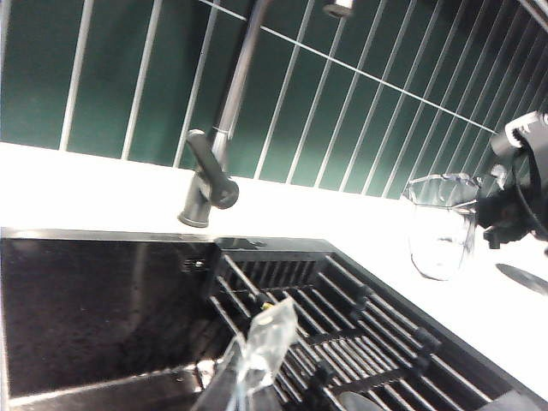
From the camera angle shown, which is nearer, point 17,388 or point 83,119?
point 17,388

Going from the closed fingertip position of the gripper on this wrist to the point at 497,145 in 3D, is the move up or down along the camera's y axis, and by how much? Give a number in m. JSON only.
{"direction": "up", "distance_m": 0.104}

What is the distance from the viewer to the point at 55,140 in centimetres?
49.3

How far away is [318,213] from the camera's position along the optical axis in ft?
2.67

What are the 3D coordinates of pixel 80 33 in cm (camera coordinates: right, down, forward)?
(-23.7, -20.4, 46.0)

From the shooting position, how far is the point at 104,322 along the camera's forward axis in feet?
1.54

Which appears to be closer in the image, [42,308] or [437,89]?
[42,308]

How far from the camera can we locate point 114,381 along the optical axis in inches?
20.07

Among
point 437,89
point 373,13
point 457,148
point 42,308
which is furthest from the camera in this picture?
point 457,148

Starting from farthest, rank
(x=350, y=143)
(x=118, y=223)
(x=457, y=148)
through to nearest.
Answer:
(x=457, y=148) → (x=350, y=143) → (x=118, y=223)

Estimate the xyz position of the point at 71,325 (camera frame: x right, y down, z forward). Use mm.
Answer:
(-241, 137, 448)

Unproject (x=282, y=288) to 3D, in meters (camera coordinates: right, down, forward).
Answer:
(0.001, 0.127, 0.599)

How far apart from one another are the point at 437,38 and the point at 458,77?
0.449 feet

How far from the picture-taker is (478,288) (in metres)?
0.72

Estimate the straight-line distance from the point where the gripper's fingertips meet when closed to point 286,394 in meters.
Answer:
0.34

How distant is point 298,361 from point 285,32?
1.599 ft

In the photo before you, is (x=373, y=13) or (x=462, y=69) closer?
(x=373, y=13)

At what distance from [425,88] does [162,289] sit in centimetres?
70.3

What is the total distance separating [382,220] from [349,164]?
8.22 inches

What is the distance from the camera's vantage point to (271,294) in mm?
582

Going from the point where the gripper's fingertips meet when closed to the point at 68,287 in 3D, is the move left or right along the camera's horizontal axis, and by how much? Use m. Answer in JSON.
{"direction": "left", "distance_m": 0.223}

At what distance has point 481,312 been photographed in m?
0.61

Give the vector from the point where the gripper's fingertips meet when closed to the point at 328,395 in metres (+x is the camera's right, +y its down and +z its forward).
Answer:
(0.052, 0.133, 0.259)

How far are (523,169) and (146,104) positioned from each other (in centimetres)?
46.8

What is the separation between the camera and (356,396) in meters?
0.42

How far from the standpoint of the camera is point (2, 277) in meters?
0.39

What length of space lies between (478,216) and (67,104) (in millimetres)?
505
